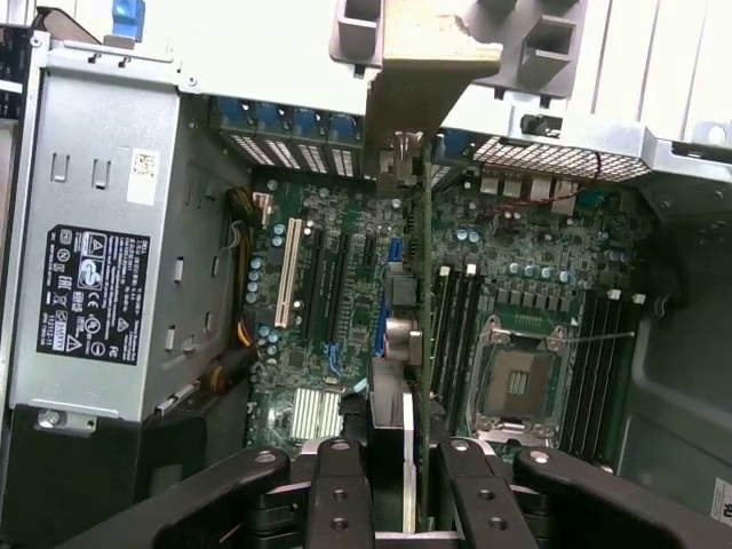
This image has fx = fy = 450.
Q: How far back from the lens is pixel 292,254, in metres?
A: Maybe 0.350 m.
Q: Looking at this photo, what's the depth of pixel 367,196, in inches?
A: It's about 14.2 in away.
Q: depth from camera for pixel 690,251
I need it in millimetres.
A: Its depth is about 320 mm.
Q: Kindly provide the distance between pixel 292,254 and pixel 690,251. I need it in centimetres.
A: Looks like 29.2 cm.
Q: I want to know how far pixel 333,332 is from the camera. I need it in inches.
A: Close to 14.1 in.
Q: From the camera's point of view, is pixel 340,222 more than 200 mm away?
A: yep
